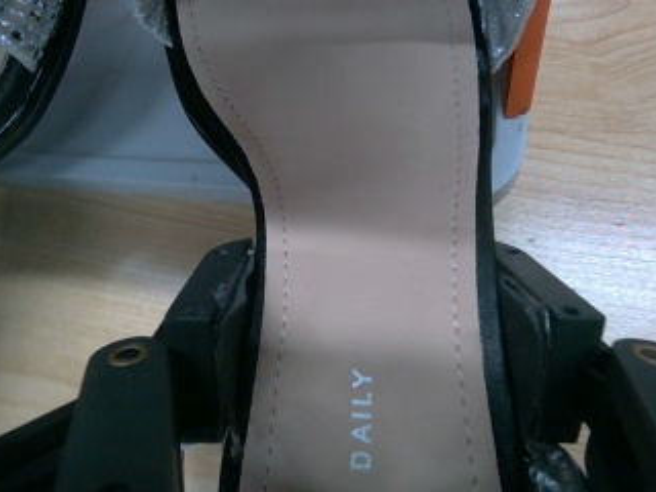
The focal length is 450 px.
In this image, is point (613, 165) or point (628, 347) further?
point (613, 165)

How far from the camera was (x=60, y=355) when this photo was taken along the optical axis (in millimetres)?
166

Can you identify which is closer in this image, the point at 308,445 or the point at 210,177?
the point at 308,445

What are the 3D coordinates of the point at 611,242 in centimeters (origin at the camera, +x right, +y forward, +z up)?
(8.5, 13.4, 0.1)

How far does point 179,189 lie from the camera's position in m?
0.166

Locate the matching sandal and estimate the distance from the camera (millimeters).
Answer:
[372,185], 85 millimeters

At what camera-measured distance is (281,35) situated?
0.313 feet

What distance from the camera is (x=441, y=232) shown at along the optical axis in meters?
0.082

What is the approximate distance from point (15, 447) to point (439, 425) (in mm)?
59

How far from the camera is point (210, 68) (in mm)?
95

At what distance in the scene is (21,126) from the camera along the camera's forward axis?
0.137 m

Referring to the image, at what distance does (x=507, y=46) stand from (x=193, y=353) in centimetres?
8.5

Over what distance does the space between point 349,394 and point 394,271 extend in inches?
0.90

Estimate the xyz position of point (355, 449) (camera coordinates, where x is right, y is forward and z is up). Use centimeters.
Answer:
(0.4, 6.7, -3.1)

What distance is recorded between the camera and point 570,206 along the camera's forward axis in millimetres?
139

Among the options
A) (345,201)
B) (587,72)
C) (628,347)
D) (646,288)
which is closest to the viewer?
(628,347)

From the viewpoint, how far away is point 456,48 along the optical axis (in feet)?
0.299

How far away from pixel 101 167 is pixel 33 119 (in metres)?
0.036
